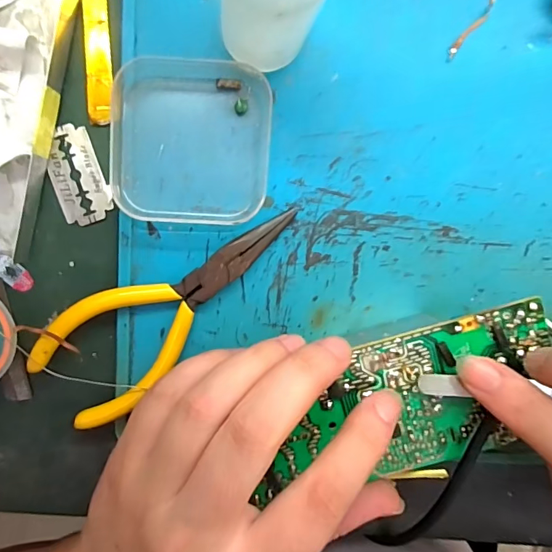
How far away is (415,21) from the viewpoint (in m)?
0.186

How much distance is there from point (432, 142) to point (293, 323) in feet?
0.320

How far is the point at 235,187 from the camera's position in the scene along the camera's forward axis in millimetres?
186

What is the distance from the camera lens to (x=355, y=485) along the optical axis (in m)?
0.152

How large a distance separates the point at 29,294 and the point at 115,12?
0.126 m

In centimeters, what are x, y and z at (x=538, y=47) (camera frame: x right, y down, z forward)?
(10.6, -9.4, 19.4)

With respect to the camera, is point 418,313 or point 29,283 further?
point 418,313

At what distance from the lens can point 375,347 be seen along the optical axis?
0.178m

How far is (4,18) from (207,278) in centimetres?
13.6

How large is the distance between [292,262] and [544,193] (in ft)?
0.367

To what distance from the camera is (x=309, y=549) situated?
145mm

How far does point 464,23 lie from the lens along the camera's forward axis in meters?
0.188

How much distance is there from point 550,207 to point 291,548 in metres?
0.176

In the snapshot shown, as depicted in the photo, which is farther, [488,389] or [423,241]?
[423,241]

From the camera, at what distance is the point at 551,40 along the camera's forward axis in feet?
0.638

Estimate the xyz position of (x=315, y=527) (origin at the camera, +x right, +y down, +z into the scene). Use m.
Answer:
(0.012, 0.084, 0.146)

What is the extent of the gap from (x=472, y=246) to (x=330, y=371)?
0.092 metres

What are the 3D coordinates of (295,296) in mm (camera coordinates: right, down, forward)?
(7, 9, 195)

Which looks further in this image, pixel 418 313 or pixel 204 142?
pixel 418 313

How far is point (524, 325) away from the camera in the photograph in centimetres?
18.5

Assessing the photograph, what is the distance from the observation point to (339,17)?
181mm
